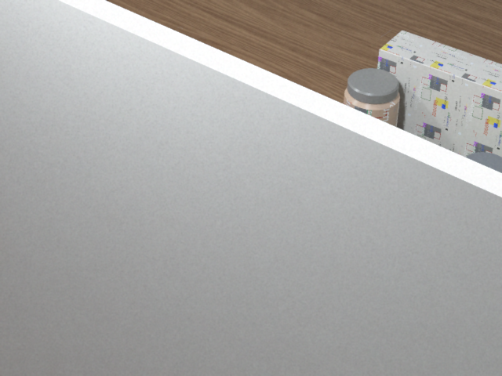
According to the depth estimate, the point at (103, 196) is 1056 mm from the camera.
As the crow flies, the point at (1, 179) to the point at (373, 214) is 361 mm.
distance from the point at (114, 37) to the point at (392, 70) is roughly 855 mm
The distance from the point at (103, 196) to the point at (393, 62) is 785 mm.
